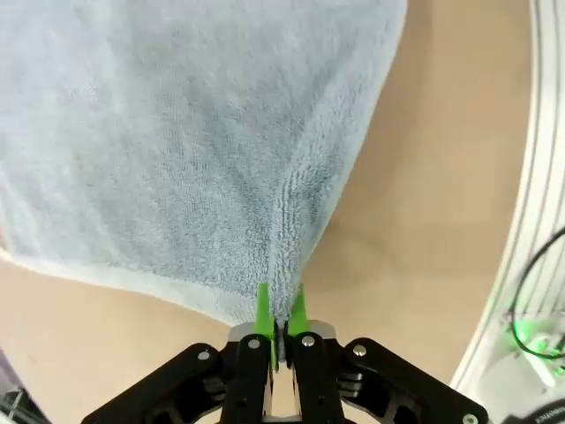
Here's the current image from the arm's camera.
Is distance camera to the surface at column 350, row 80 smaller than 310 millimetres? Yes
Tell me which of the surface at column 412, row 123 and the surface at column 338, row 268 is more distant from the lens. The surface at column 338, row 268
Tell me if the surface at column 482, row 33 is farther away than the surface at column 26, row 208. No
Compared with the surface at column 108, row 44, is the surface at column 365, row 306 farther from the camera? Yes
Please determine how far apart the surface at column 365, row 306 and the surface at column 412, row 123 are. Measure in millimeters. Approximately 118 millimetres
